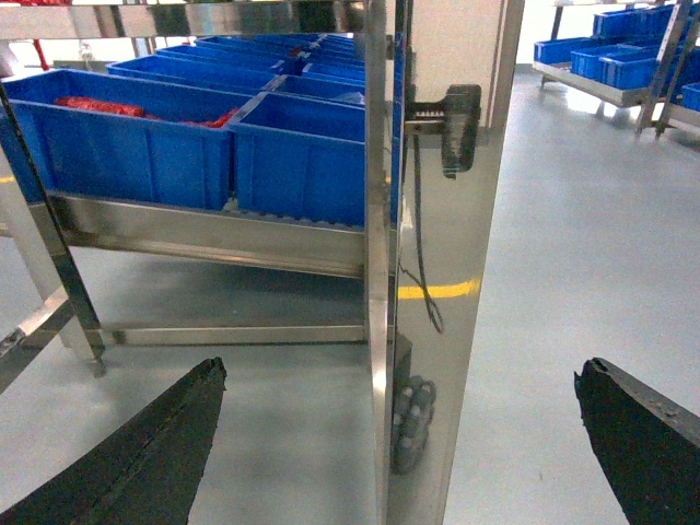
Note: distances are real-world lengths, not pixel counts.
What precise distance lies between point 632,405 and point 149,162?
88.6 centimetres

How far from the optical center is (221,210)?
0.872 metres

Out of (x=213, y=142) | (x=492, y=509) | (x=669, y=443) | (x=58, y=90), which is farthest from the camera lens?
(x=58, y=90)

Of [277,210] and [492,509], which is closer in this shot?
[492,509]

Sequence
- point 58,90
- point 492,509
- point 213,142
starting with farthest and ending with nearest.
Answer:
point 58,90
point 213,142
point 492,509

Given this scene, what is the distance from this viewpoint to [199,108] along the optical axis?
1.074 m

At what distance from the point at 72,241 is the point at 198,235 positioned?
0.807 feet

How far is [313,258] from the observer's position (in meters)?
0.875

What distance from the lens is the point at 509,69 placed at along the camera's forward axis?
5.77 inches

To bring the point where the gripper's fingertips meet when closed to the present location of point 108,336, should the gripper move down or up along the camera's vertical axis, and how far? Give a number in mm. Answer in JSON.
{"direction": "down", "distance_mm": 111}

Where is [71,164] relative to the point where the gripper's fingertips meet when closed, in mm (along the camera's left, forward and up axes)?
(544, 714, 226)

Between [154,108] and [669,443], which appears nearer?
[669,443]

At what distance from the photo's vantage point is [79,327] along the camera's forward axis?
0.803 m

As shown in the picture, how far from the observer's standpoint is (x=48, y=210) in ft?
2.410

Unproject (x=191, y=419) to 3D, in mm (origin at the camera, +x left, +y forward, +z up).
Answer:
(33, 87, -29)

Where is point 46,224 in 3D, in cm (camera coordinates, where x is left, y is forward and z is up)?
(52.1, 73.0, 8.0)

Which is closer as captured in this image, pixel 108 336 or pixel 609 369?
pixel 609 369

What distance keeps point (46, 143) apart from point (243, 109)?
1.184 ft

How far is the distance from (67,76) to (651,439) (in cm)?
129.5

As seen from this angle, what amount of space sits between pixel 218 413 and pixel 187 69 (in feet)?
5.127

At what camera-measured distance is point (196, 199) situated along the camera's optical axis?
86.1 centimetres

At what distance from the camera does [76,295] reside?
2.603 feet

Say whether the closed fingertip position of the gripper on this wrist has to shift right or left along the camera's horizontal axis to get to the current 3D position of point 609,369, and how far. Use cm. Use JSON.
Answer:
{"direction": "right", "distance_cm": 4.3}

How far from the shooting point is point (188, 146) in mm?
800

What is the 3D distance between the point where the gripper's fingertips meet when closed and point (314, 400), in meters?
0.774

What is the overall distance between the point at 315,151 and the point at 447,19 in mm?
701

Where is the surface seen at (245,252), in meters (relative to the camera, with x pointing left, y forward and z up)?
(0.220, 0.868, 0.040)
